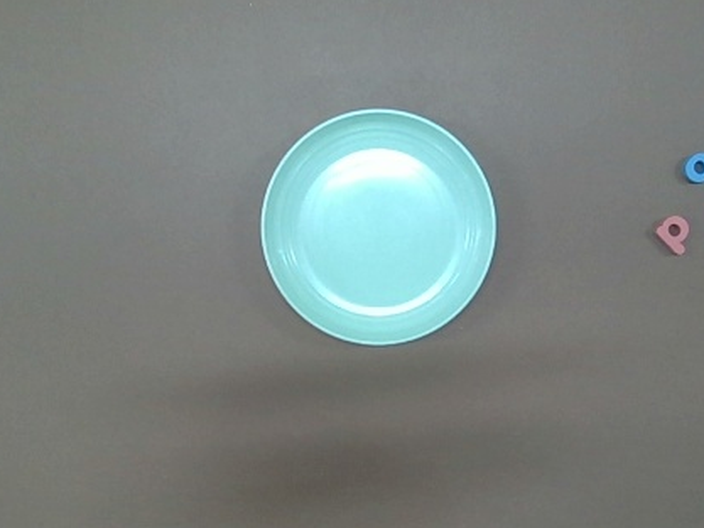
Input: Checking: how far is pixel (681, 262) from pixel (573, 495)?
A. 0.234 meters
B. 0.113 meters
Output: A
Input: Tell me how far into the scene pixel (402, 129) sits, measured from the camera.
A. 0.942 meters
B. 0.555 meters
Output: B
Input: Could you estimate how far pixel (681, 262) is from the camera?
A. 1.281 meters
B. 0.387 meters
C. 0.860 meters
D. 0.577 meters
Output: D
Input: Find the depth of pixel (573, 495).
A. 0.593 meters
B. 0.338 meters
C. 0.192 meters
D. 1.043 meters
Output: A
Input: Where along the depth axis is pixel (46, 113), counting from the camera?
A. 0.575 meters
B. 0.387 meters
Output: A
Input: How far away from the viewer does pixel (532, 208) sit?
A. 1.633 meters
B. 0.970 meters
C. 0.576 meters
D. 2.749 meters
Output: C
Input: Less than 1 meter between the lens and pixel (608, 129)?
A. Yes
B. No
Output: A
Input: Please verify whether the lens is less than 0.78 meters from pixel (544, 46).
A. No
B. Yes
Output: B
